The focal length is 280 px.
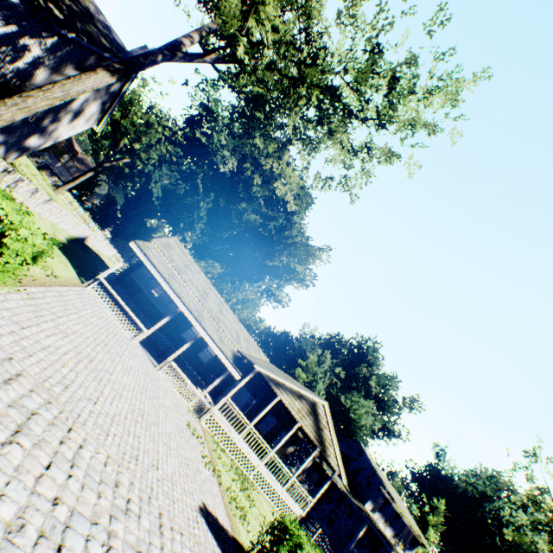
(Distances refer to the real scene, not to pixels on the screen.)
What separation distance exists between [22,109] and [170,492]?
40.1 ft

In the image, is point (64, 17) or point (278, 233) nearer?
point (64, 17)

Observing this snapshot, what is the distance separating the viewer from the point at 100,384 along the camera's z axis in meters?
8.17

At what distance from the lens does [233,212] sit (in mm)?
44000

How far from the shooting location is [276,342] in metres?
58.4

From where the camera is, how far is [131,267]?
19703mm

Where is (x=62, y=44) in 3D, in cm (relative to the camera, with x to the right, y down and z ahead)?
(-1213, -1316, 1568)

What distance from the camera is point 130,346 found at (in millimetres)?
14398

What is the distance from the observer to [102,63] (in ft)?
59.7

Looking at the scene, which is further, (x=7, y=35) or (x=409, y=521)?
(x=409, y=521)

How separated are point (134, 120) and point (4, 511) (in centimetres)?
4315

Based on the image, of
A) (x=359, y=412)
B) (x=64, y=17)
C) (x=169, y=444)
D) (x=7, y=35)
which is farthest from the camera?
(x=359, y=412)

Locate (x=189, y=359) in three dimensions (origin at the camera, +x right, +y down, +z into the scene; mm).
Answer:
(-6595, 6267, 21000)

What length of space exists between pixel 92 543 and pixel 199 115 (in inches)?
1841

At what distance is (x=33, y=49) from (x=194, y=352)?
20298 mm

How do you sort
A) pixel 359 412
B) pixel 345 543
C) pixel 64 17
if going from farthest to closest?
pixel 359 412 > pixel 345 543 > pixel 64 17

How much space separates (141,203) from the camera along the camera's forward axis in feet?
186

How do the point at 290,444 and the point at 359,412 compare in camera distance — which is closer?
the point at 290,444

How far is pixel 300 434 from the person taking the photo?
24344 mm

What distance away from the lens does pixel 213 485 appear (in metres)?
10.7

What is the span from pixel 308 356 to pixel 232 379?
3248 cm

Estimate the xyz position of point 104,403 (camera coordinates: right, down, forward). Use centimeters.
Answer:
(-468, 346, 750)

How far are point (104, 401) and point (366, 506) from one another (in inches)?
1343
